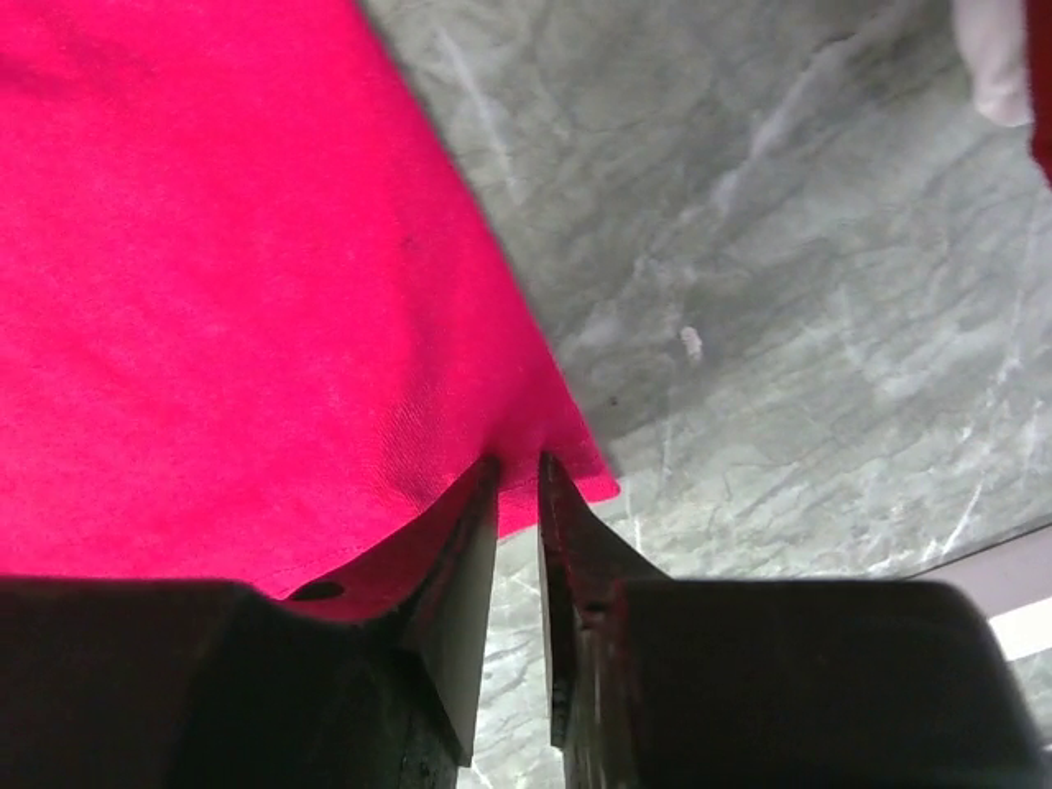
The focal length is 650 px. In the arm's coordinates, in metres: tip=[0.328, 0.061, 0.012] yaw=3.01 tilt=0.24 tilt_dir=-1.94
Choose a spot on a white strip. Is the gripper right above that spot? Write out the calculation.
White strip: at (1024, 628)
Spot straight below the gripper: (515, 465)
Error right in the image ≈ 0.142 m
Error up in the image ≈ -0.060 m
Image right, in the arm's axes = (cos(yaw), sin(yaw)) = (cos(3.01), sin(3.01)) = (-0.991, 0.131)
Image up, in the arm's axes = (-sin(yaw), cos(yaw)) = (-0.131, -0.991)
Move = error right · image right + error up · image up = 0.142 · (-0.991, 0.131) + (-0.060) · (-0.131, -0.991) = (-0.133, 0.078) m
Goal = tip + move = (0.328, 0.061) + (-0.133, 0.078) = (0.195, 0.139) m
Length of the move = √((-0.133)² + 0.078²) = 0.154 m
Lined up (within 0.02 m)? 0.154 ≥ 0.02, so no
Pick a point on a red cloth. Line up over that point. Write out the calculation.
Red cloth: at (268, 329)
Spot straight below the gripper: (515, 465)
Error right in the image ≈ -0.047 m
Error up in the image ≈ 0.040 m
Image right, in the arm's axes = (cos(yaw), sin(yaw)) = (cos(3.01), sin(3.01)) = (-0.991, 0.131)
Image up, in the arm's axes = (-sin(yaw), cos(yaw)) = (-0.131, -0.991)
Move = error right · image right + error up · image up = -0.047 · (-0.991, 0.131) + 0.040 · (-0.131, -0.991) = (0.041, -0.046) m
Goal = tip + move = (0.328, 0.061) + (0.041, -0.046) = (0.369, 0.015) m
Length of the move = √(0.041² + (-0.046)²) = 0.062 m
Lined up already (within 0.02 m)? 0.062 ≥ 0.02, so no
